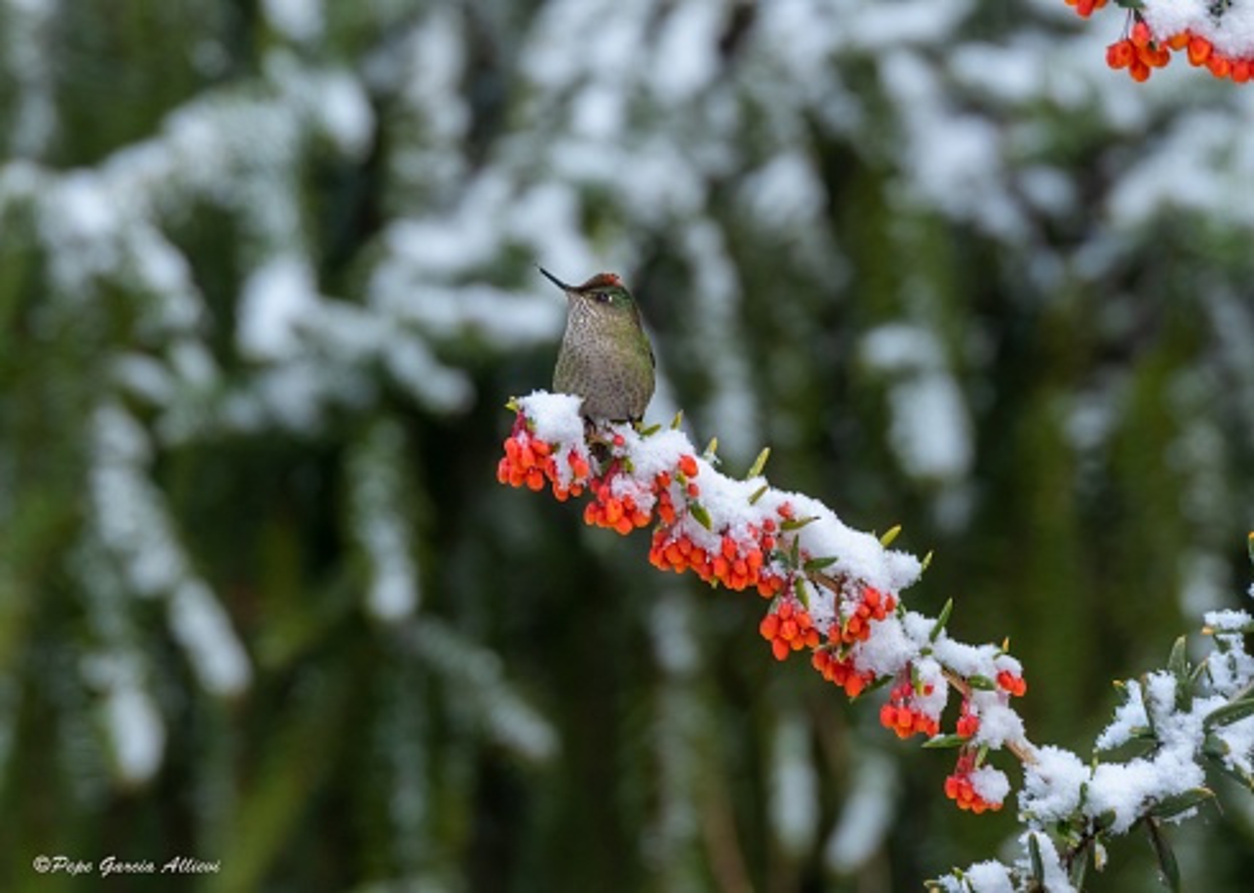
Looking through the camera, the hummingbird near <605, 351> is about 1.034 m away.
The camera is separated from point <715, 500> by 0.922 m.
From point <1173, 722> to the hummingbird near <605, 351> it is 0.277 m.
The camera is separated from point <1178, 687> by 0.926 m.
